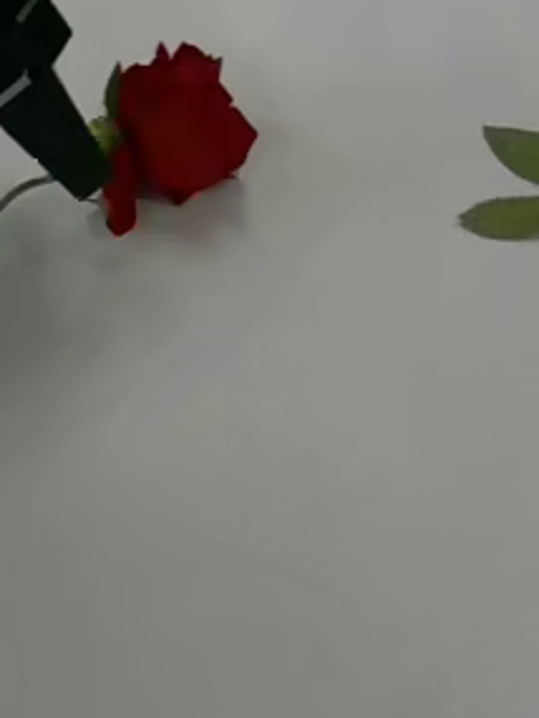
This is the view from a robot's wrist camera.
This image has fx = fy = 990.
closer to viewer the spot at pixel (61, 626) vs the spot at pixel (431, 328): The spot at pixel (61, 626)
the spot at pixel (449, 361) depth (from camera): 46.4 cm
the spot at pixel (328, 427) camera depth: 45.0 cm
depth of the spot at pixel (323, 359): 47.3 cm
distance camera to the spot at pixel (149, 563): 42.1 cm
